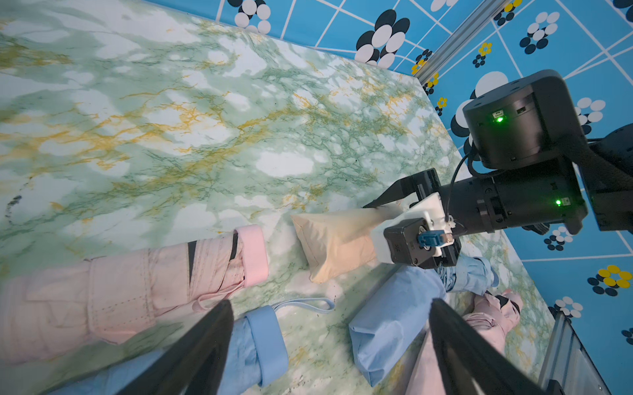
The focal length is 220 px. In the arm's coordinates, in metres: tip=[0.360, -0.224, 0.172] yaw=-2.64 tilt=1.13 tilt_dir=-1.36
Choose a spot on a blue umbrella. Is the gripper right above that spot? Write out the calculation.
Blue umbrella: at (260, 342)
Where the gripper would land: (246, 324)
Gap right in the image ≈ 0.013 m
Gap up in the image ≈ -0.013 m
Image right, in the arm's axes = (cos(yaw), sin(yaw)) = (cos(-2.64), sin(-2.64)) = (-0.877, -0.481)
Image up, in the arm's axes = (-sin(yaw), cos(yaw)) = (0.481, -0.877)
Move = gap right · image right + gap up · image up = 0.013 · (-0.877, -0.481) + (-0.013) · (0.481, -0.877) = (-0.018, 0.005) m
Target = tip + move = (0.360, -0.224) + (-0.018, 0.005) = (0.342, -0.219) m
Distance to move = √((-0.018)² + 0.005²) = 0.019 m
Lined up (within 0.02 m)? 0.019 < 0.02, so yes
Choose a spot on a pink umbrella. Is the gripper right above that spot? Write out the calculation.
Pink umbrella: at (154, 273)
Where the gripper would land: (246, 324)
Gap right in the image ≈ -0.076 m
Gap up in the image ≈ 0.028 m
Image right, in the arm's axes = (cos(yaw), sin(yaw)) = (cos(-2.64), sin(-2.64)) = (-0.877, -0.481)
Image up, in the arm's axes = (-sin(yaw), cos(yaw)) = (0.481, -0.877)
Move = gap right · image right + gap up · image up = -0.076 · (-0.877, -0.481) + 0.028 · (0.481, -0.877) = (0.080, 0.012) m
Target = tip + move = (0.360, -0.224) + (0.080, 0.012) = (0.440, -0.212) m
Distance to move = √(0.080² + 0.012²) = 0.081 m
Lined up (within 0.02 m)? 0.081 ≥ 0.02, so no
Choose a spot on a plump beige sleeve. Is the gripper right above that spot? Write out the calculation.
Plump beige sleeve: at (335, 239)
Where the gripper would land: (246, 324)
Gap right in the image ≈ 0.074 m
Gap up in the image ≈ 0.077 m
Image right, in the arm's axes = (cos(yaw), sin(yaw)) = (cos(-2.64), sin(-2.64)) = (-0.877, -0.481)
Image up, in the arm's axes = (-sin(yaw), cos(yaw)) = (0.481, -0.877)
Move = gap right · image right + gap up · image up = 0.074 · (-0.877, -0.481) + 0.077 · (0.481, -0.877) = (-0.028, -0.103) m
Target = tip + move = (0.360, -0.224) + (-0.028, -0.103) = (0.332, -0.327) m
Distance to move = √((-0.028)² + (-0.103)²) = 0.107 m
Lined up (within 0.02 m)? 0.107 ≥ 0.02, so no
